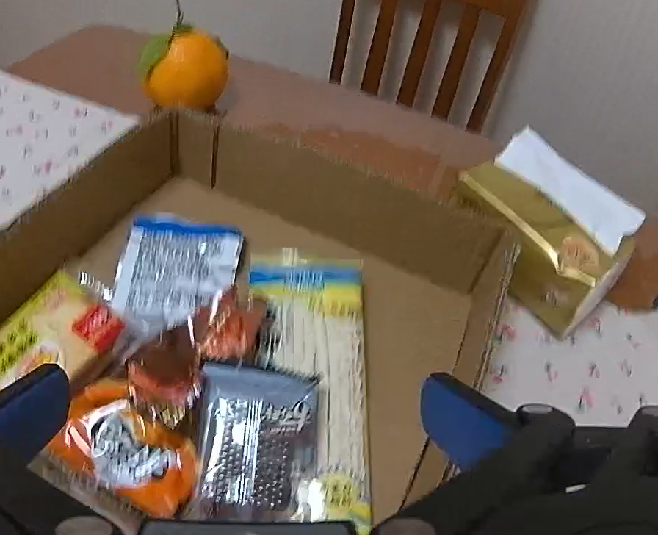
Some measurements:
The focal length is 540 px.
In camera coordinates, point (454,18) has a depth of 40.9 inches.
Of point (144,468) and point (443,108), the camera is farther from point (443,108).
Point (528,371) appears at a camera distance of 13.8 inches.
The image puts point (557,334) at a depth of 14.9 inches.
The distance from the camera to point (647,444) is 3.2 inches.
